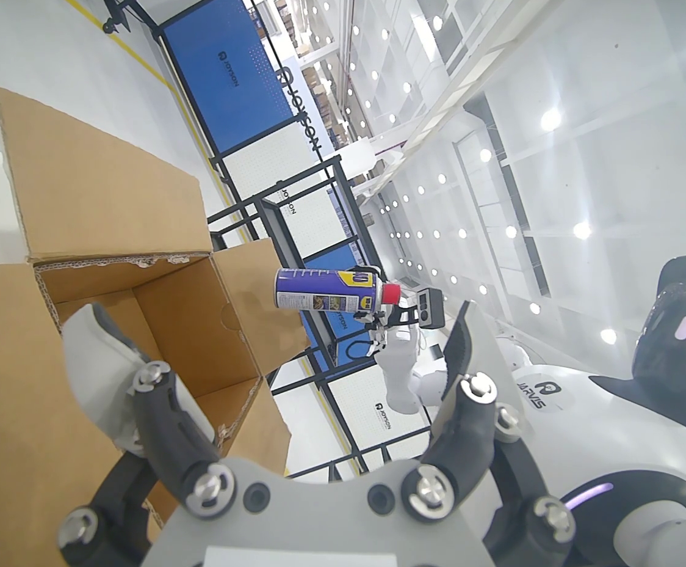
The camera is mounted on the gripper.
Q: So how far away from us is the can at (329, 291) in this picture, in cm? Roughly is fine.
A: From the viewpoint of this photo, the can at (329, 291) is 46 centimeters away.
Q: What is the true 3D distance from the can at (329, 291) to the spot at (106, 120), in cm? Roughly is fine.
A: A string stretched from the can at (329, 291) to the spot at (106, 120) would measure 197 centimeters.
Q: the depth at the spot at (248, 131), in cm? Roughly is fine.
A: The depth of the spot at (248, 131) is 306 centimeters.
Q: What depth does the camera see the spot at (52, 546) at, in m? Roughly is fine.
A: The camera is separated from the spot at (52, 546) by 0.12 meters.
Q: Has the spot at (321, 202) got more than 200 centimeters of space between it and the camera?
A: yes
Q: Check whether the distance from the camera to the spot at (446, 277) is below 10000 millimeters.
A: yes
